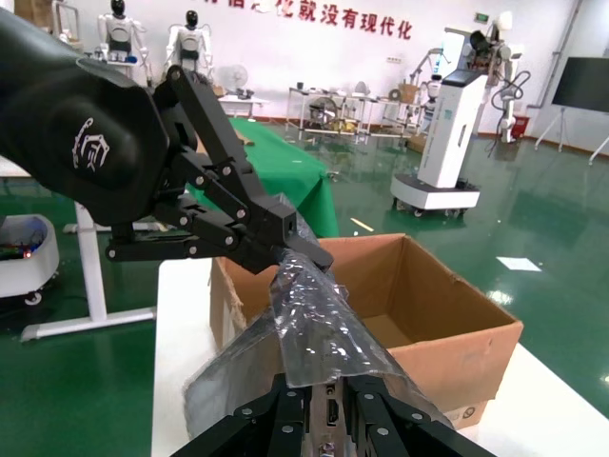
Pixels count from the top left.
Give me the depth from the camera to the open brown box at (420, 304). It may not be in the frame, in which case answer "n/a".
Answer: around 0.58 meters
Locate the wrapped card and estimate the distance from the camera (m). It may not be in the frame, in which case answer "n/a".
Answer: n/a
